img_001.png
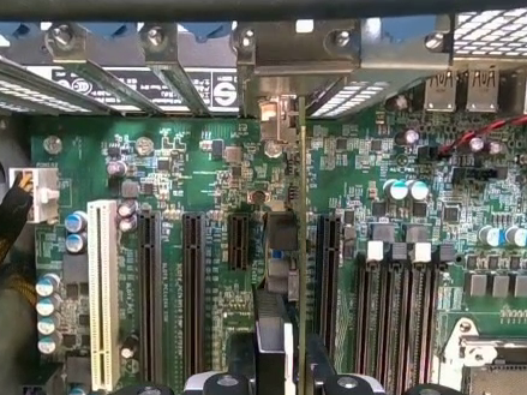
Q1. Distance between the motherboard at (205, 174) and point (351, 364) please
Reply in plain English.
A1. Somewhere around 113 mm.

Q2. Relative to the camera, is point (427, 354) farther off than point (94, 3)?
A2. Yes.

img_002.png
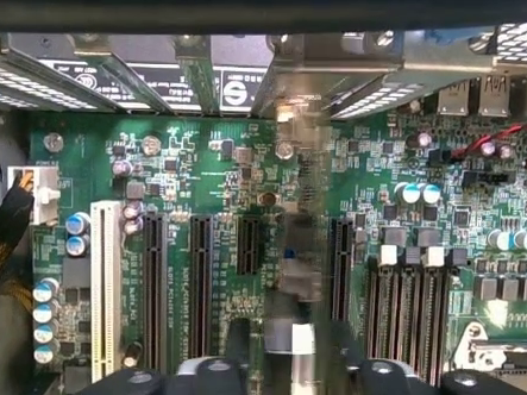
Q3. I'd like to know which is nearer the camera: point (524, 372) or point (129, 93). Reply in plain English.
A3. Looks like point (129, 93).

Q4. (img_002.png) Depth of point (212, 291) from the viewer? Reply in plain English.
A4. Roughly 207 mm from the viewpoint.

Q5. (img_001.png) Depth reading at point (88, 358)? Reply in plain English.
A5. Approximately 213 mm.

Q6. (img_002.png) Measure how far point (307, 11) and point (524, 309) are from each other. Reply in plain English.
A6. Around 205 mm, point to point.

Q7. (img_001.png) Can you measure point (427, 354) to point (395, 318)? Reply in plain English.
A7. Roughly 23 mm in a straight line.

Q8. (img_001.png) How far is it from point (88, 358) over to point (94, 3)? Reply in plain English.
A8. The distance is about 186 mm.

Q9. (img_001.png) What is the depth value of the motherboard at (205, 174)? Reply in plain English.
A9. Around 216 mm.

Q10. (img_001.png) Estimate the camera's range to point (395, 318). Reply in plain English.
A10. About 222 mm from the camera.

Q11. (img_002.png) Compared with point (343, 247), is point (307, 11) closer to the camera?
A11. Yes.

